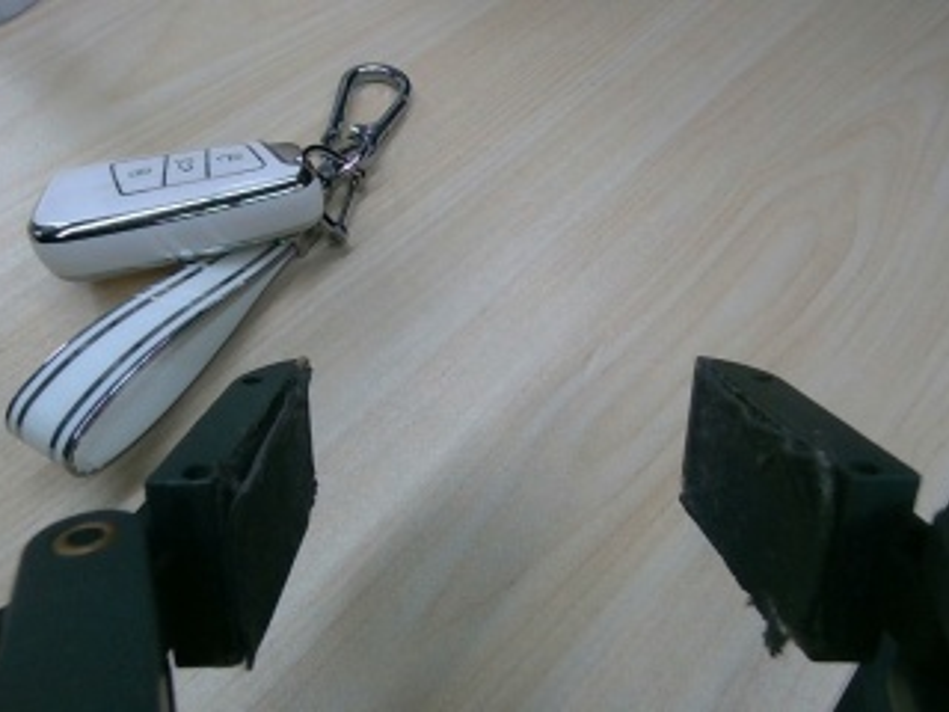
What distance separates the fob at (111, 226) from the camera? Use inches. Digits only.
5.7

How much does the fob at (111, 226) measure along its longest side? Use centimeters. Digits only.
6.6

